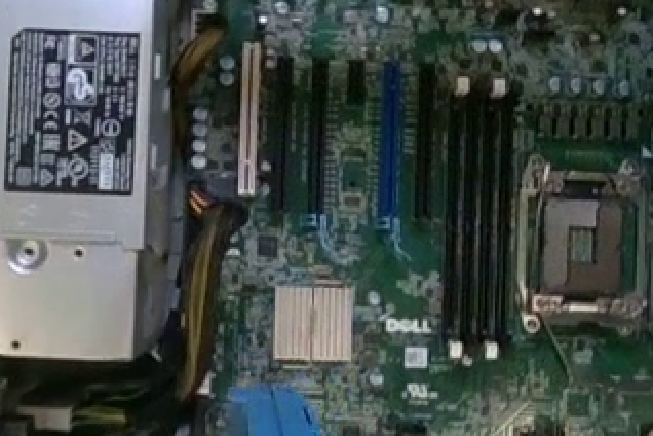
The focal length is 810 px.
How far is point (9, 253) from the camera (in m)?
0.318
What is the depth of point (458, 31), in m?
0.473
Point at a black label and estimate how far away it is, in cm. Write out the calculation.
Pixel: (70, 122)
Edge pixels: (68, 191), (76, 31)
Size in the image = √((76 - 68)² + (191 - 31)²) = 160 px
Physical size ≈ 6.3 cm
Distance from the camera = focal length · physical size / size in the image = 810 · 6.3 / 160 = 31.9 cm
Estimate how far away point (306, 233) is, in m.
0.468
